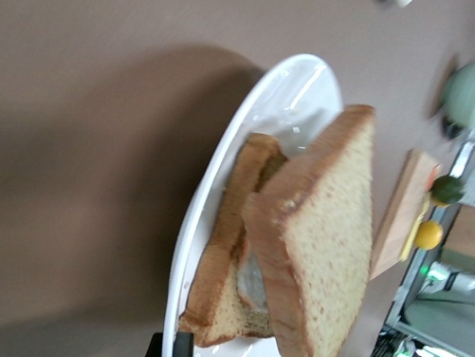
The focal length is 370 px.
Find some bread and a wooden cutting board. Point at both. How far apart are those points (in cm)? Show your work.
Bread: pixel (307, 220), depth ≈ 15.7 cm
Wooden cutting board: pixel (421, 168), depth ≈ 64.6 cm
Offset across the image ≈ 36.5 cm
Depth offset = 64.6 - 15.7 = 48.9 cm
Distance = √(offset across the image² + depth offset²) = √(36.5² + 48.9²) = 61.0 cm
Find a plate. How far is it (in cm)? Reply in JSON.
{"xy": [295, 101], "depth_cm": 19.9}
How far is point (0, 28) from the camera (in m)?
0.10
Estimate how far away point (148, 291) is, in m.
0.20
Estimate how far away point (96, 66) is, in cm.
13.1
